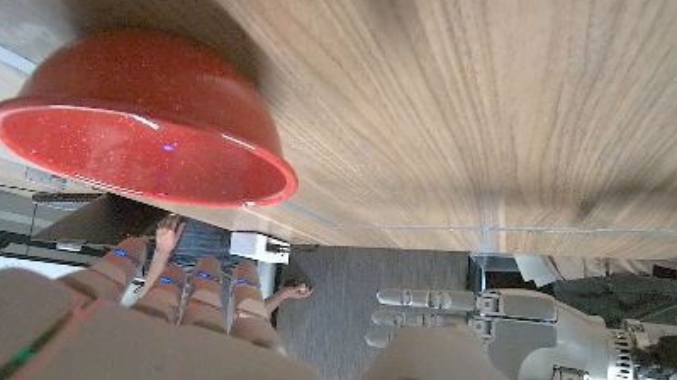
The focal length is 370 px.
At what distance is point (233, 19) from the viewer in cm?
17.4

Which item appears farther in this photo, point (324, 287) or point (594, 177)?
point (324, 287)

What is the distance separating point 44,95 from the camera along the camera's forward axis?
133 mm

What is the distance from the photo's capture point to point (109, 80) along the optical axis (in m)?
0.139

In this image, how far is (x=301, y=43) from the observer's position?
0.619 feet

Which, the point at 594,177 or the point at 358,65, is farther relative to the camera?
the point at 594,177

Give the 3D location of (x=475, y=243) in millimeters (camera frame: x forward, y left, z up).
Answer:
(658, -221, -85)

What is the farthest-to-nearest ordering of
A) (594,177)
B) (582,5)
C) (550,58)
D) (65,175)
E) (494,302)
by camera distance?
1. (494,302)
2. (594,177)
3. (65,175)
4. (550,58)
5. (582,5)

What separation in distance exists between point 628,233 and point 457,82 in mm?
425

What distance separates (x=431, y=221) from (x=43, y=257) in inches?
73.77

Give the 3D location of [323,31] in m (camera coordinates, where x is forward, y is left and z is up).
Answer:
(0.180, 0.009, 0.066)

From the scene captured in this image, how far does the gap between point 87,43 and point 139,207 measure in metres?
0.634

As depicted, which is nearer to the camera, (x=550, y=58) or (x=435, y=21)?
(x=435, y=21)

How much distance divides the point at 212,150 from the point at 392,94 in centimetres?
12.3

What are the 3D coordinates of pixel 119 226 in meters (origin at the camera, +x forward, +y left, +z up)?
(0.660, 0.418, -0.062)

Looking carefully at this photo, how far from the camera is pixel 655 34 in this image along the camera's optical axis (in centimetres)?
17.9

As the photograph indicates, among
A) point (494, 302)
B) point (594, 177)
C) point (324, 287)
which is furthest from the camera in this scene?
point (324, 287)

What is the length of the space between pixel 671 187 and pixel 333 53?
313mm

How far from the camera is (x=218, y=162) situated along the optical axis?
260 millimetres

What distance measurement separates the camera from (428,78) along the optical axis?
0.698 ft

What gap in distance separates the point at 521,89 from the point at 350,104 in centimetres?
9.0

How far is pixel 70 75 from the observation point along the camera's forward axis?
0.139 metres

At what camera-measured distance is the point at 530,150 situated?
29.4 cm
